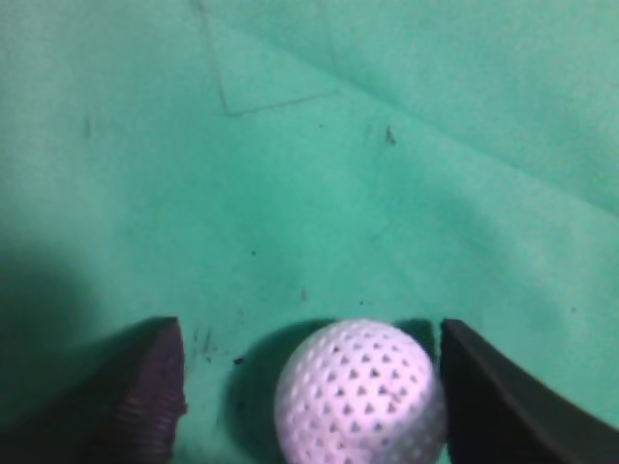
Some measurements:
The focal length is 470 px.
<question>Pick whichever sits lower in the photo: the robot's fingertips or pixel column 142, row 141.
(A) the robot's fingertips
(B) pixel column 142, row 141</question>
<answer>(A)</answer>
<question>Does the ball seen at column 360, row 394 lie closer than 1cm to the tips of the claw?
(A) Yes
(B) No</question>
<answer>(B)</answer>
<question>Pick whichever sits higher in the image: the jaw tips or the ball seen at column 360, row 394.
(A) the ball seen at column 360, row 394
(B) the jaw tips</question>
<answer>(B)</answer>
